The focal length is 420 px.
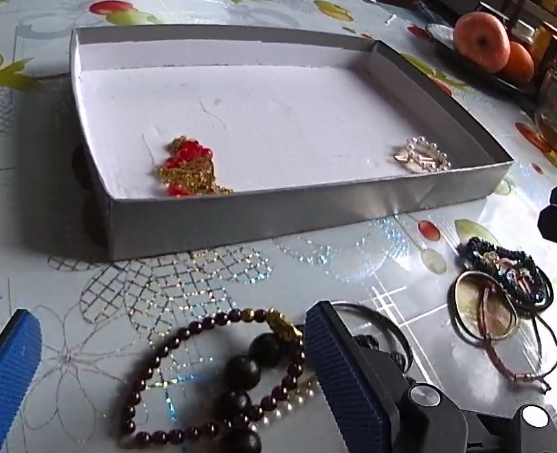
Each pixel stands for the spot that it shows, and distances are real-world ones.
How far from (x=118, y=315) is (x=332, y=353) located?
3.91 inches

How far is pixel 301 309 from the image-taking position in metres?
0.193

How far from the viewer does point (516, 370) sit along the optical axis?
0.203 m

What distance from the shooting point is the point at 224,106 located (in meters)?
0.293

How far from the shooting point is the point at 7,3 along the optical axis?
359 mm

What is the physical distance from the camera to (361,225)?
0.809ft

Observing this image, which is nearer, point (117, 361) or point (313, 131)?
point (117, 361)

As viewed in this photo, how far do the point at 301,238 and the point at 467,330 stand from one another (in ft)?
0.351

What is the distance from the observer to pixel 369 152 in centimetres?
30.4

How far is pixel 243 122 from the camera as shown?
0.285 m

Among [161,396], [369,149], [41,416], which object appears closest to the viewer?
[41,416]

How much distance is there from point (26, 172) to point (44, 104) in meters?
0.073

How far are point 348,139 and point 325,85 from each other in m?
0.081

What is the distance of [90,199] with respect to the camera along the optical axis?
0.200 meters

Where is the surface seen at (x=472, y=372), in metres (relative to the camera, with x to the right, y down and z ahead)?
(0.105, 0.074, 0.195)

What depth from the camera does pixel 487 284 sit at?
240 mm

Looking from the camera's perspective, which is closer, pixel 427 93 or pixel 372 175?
pixel 372 175

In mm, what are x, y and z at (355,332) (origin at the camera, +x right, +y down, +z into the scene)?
(37, 49, 193)

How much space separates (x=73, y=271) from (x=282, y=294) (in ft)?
0.314

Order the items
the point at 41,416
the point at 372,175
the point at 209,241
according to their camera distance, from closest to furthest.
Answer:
the point at 41,416 < the point at 209,241 < the point at 372,175

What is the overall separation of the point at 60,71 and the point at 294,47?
205mm

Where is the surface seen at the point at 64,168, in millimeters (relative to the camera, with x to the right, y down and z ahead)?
(-117, -32, 210)

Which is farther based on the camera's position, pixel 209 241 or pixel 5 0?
pixel 5 0
